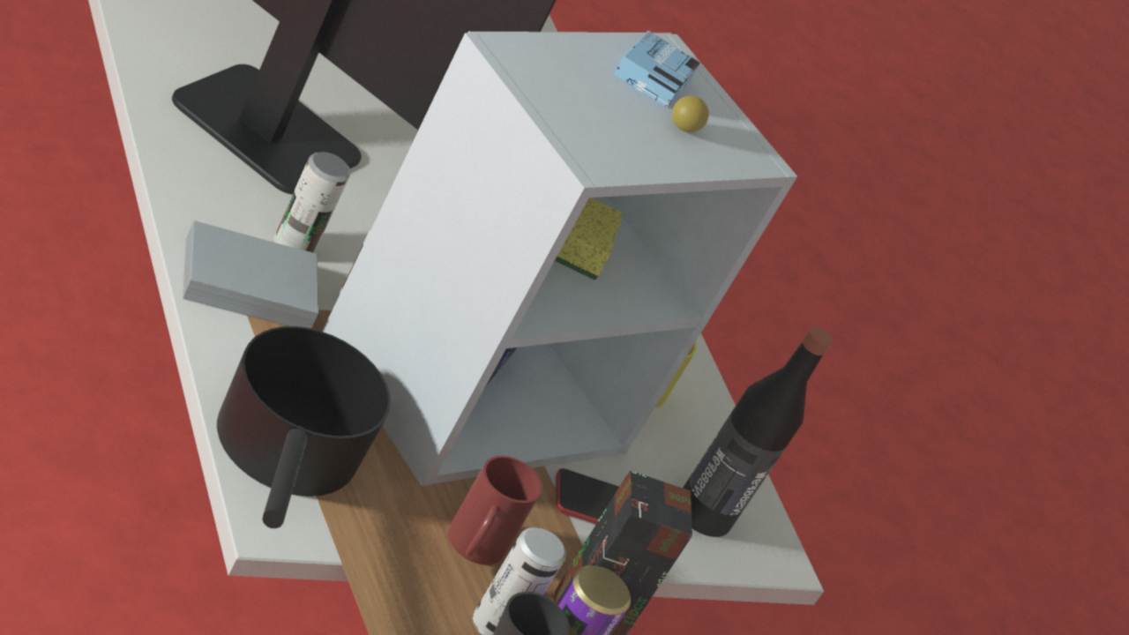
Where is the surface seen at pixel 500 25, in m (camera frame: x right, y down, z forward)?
(-0.076, -0.347, 2.594)

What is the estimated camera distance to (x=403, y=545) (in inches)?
93.38

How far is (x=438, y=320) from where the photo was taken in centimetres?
240.6

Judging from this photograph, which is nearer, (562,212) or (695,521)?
(562,212)

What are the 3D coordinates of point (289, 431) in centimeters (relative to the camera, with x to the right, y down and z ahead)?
(-28.9, 12.0, 229.5)

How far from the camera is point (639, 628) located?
340.5cm

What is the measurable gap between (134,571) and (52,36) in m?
1.255

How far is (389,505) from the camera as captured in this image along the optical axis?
7.904 feet

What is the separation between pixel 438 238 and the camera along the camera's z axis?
2394 millimetres

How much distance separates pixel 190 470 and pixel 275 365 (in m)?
0.855

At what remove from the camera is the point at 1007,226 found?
16.076 ft

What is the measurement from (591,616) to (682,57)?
2.085 ft

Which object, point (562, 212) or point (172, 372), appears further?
point (172, 372)

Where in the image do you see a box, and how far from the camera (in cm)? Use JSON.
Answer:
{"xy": [637, 540], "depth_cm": 227.3}

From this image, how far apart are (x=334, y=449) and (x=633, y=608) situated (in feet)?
1.188

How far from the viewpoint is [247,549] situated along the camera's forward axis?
227.0cm

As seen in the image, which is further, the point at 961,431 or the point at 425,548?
the point at 961,431

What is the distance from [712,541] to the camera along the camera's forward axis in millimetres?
2598

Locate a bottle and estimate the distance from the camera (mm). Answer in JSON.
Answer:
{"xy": [752, 439], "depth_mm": 2512}
